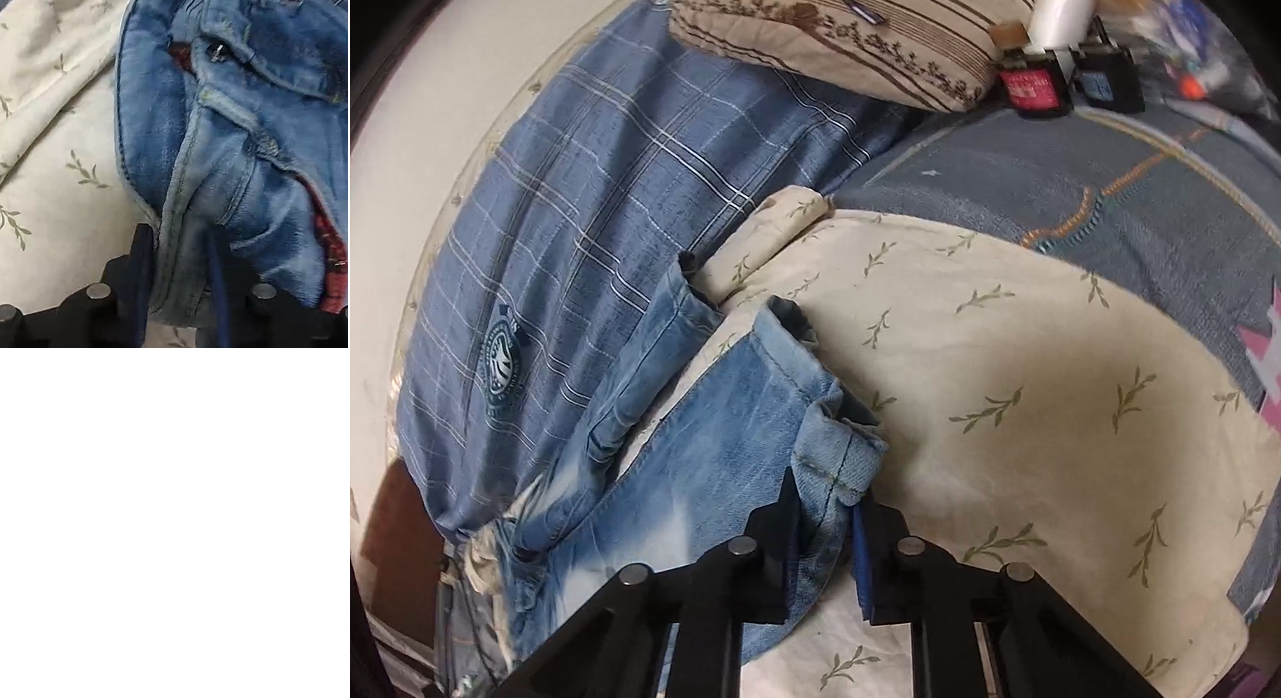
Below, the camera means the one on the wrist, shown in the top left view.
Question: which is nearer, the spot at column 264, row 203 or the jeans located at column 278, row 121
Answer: The spot at column 264, row 203

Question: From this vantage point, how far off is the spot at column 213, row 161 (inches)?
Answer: Around 5.1 in

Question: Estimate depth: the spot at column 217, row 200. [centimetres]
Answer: Around 12.8 cm

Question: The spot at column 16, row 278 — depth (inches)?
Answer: Around 4.6 in

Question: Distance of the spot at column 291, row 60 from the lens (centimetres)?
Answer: Around 21.4 cm

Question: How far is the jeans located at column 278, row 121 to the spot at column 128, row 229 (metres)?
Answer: Around 0.118 m

